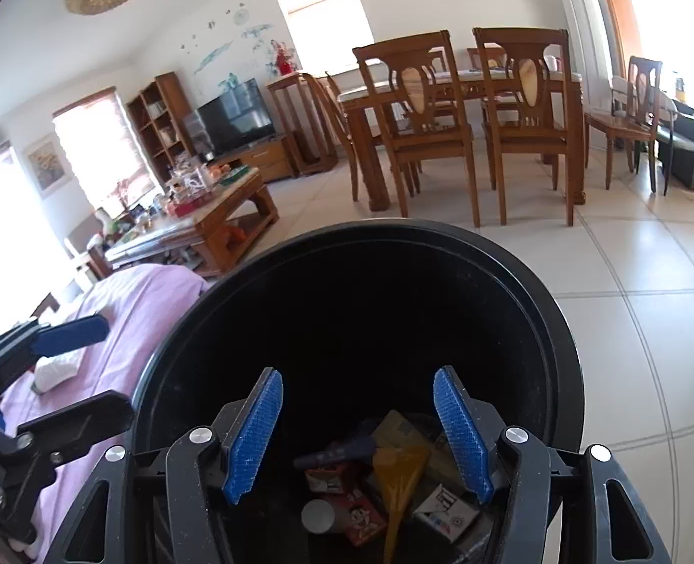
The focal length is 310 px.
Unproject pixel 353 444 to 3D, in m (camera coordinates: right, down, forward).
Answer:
(0.007, 0.189, 0.324)

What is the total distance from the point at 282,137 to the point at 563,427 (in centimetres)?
331.2

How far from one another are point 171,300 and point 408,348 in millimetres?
232

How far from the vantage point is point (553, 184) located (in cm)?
158.5

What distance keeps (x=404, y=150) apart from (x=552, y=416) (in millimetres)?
1518

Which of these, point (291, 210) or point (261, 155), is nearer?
point (291, 210)

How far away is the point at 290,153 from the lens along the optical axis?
302.1cm

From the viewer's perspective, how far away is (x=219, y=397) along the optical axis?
0.237 metres

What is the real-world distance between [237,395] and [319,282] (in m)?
0.125

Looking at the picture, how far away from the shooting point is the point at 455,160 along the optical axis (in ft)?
7.447

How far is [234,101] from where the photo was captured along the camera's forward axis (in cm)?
291.2

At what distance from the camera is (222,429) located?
0.256 ft

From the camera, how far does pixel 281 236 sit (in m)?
2.067

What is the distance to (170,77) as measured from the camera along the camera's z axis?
2919mm

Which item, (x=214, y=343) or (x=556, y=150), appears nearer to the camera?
(x=214, y=343)

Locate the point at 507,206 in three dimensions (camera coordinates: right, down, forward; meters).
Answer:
(0.908, -0.441, 1.565)

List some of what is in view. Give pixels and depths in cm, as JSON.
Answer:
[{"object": "black trash bin", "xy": [559, 345], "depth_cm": 11.3}]

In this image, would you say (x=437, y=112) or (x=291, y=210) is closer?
(x=437, y=112)
